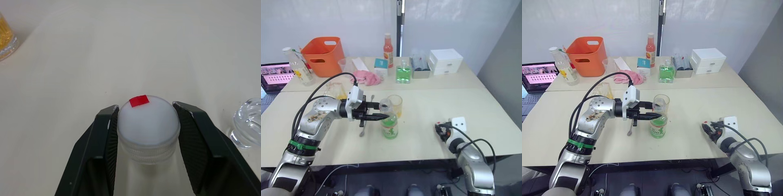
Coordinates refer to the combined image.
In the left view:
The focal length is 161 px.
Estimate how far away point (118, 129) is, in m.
0.084
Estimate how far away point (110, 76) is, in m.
0.154
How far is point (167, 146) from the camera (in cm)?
7.7
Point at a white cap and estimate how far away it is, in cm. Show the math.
Position in the image: (149, 120)
Edge pixels: (148, 95), (148, 164)
Apparent span = 164 - 95 = 69 px
Real span ≈ 3.7 cm
Depth = focal length · real span / apparent span = 161 · 3.7 / 69 = 8.6 cm
